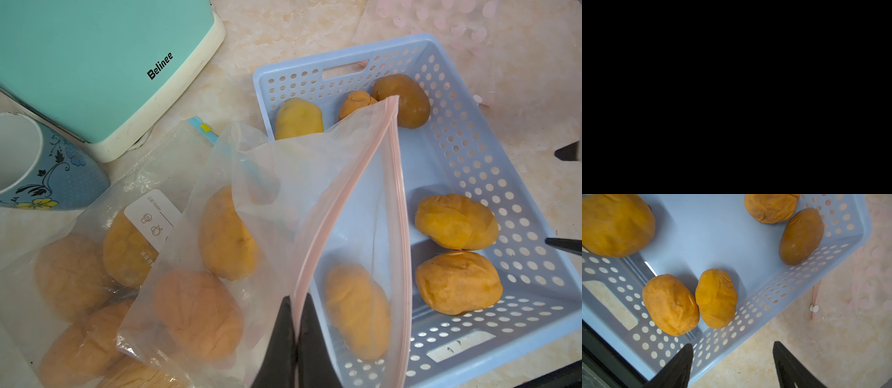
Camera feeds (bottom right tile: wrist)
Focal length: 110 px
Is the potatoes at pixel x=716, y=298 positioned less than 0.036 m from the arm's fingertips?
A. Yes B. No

B

